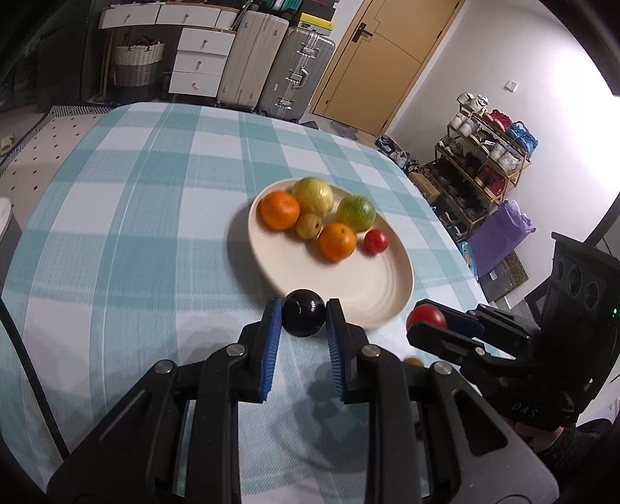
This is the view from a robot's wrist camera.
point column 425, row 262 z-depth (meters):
0.37
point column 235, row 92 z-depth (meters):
1.44
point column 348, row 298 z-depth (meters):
0.25
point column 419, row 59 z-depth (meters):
1.84
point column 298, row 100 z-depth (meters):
1.66
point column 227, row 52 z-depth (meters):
1.16
